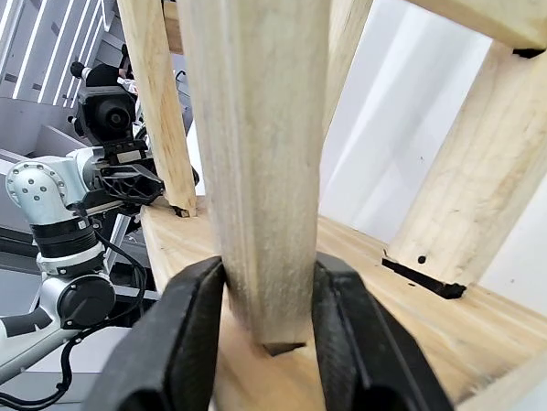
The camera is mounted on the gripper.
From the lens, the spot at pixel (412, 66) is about 0.247 m away.
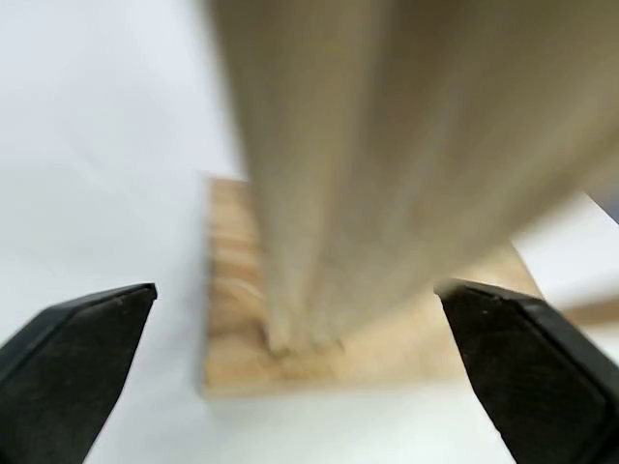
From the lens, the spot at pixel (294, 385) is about 0.163 m away.
